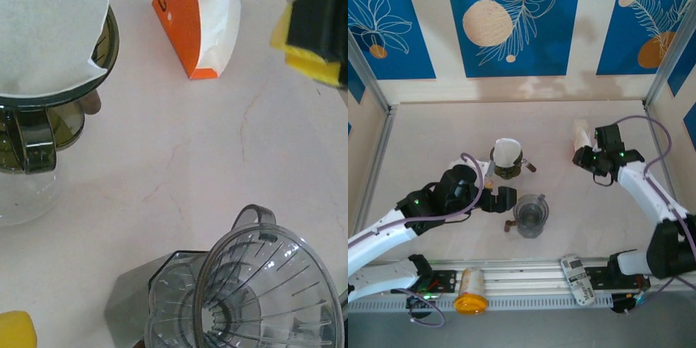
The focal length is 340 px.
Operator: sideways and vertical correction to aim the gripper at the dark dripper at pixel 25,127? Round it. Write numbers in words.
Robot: Left three inches and up two inches
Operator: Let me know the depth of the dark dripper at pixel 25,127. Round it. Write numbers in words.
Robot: Six inches
